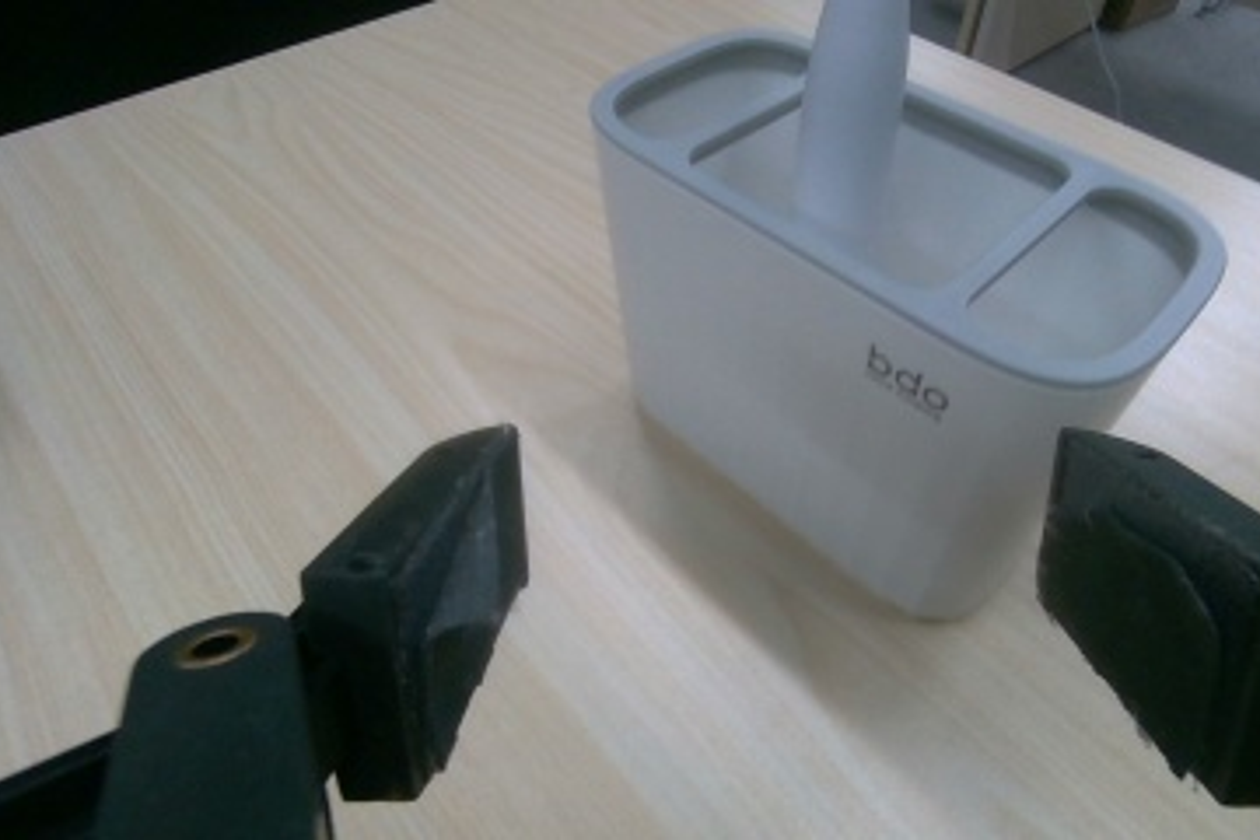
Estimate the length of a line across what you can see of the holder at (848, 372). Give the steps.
Physical size ≈ 12.7 cm
Edges: (711, 459), (968, 105)
Size in the image = sqrt((968 - 711)^2 + (459 - 105)^2) = 437 px
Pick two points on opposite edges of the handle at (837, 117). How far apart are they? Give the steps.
Physical size ≈ 2.2 cm
Edges: (803, 112), (897, 126)
Size in the image = sqrt((897 - 803)^2 + (126 - 112)^2) = 95 px
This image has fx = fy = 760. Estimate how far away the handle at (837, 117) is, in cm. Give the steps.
Depth = focal length * physical size / size in the image = 760 * 2.2 / 95 = 17.6 cm
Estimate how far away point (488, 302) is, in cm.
30.9
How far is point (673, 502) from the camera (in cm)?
25.3
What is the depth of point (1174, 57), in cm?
163.2
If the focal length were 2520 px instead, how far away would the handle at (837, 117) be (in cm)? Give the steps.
Depth = focal length * physical size / size in the image = 2520 * 2.2 / 95 = 58.4 cm
